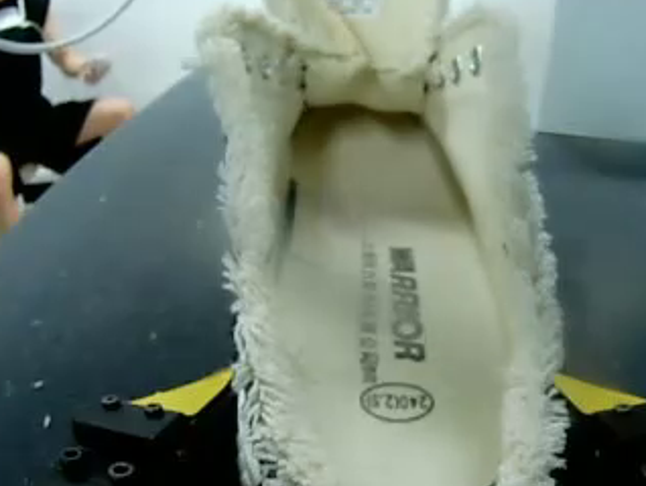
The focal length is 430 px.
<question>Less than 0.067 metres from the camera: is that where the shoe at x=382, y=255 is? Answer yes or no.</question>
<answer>No.</answer>
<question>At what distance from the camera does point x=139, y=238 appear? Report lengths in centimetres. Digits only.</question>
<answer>20</answer>
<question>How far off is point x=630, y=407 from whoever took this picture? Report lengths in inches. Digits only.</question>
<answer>3</answer>
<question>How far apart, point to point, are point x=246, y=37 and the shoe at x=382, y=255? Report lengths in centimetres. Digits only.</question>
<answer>8</answer>
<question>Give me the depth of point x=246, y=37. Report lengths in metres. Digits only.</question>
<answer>0.12</answer>
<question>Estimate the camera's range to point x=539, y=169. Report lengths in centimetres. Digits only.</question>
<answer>25</answer>
